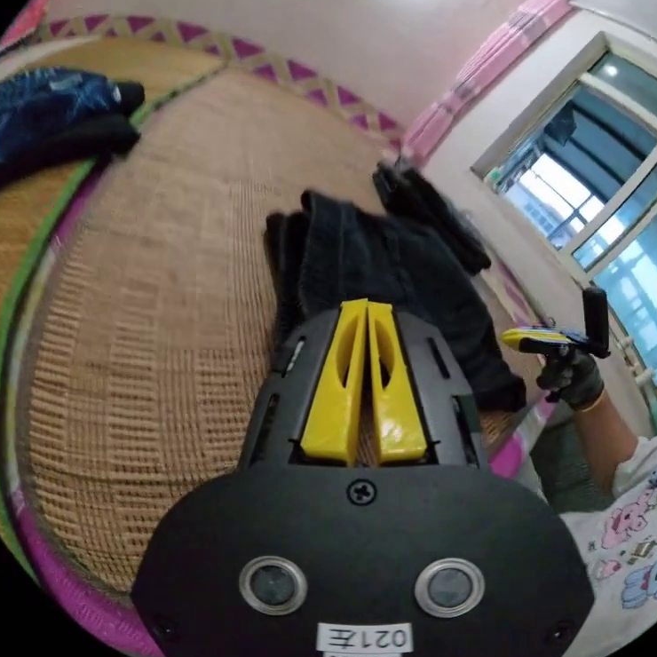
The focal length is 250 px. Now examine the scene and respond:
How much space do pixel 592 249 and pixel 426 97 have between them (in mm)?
1675

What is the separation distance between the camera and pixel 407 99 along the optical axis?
134.9 cm

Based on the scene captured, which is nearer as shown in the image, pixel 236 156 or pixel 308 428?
pixel 308 428

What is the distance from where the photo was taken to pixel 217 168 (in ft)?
1.012

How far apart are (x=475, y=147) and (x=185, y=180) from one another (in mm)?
1825

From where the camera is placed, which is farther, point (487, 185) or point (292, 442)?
point (487, 185)

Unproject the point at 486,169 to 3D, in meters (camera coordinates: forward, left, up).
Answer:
(1.244, -1.050, 1.077)

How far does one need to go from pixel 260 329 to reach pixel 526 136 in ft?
6.688

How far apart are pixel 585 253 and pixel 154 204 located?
1.770 metres

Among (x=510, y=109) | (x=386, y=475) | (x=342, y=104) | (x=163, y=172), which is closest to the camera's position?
(x=386, y=475)

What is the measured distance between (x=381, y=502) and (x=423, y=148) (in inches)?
82.63

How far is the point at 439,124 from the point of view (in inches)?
51.50

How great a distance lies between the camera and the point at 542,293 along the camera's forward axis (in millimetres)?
993

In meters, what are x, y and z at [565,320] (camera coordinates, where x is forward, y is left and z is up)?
(0.898, -1.186, 0.007)

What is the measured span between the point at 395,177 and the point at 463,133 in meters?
1.476

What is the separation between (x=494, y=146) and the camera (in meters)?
1.113

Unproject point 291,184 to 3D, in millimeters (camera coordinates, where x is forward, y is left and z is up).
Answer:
(393, 72, 248)

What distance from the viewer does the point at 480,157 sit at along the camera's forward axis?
1.197 m

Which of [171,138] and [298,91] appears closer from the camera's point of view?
[171,138]

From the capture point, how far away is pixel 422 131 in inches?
54.06

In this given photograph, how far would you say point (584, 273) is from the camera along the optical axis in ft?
2.807

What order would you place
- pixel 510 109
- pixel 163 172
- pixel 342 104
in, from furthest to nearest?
pixel 342 104
pixel 510 109
pixel 163 172

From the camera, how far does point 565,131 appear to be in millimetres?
1019
